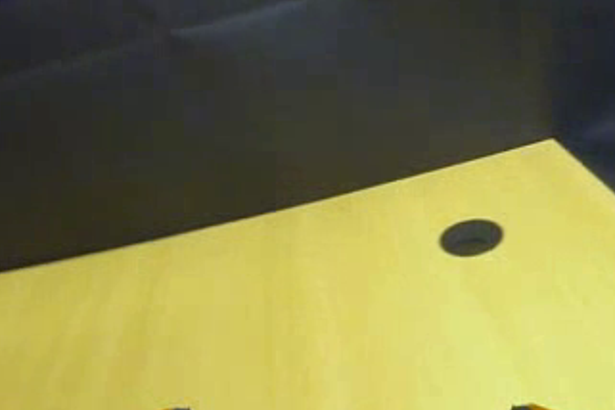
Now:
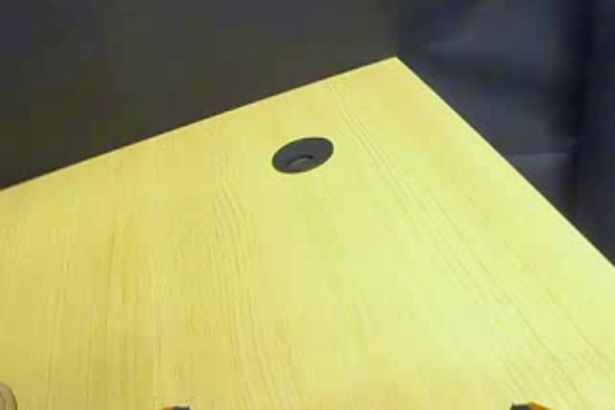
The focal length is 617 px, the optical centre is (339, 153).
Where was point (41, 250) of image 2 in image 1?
[191, 311]
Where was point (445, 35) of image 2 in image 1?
[605, 119]
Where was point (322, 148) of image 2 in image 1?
[492, 232]
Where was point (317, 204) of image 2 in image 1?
[488, 288]
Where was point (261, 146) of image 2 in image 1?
[426, 224]
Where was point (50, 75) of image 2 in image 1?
[211, 131]
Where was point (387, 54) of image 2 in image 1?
[545, 136]
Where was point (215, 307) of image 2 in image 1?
[395, 390]
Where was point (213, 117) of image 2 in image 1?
[371, 189]
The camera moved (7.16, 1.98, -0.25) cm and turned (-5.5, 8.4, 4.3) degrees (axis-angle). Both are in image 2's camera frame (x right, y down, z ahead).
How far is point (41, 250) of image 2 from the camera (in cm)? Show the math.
Match in image 1: (191, 311)
Lens distortion: too large to triangulate
Depth by eye ≈ 48.5 cm
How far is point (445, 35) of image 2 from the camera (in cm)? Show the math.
Match in image 1: (605, 119)
Lens distortion: too large to triangulate
Depth by eye ≈ 63.1 cm
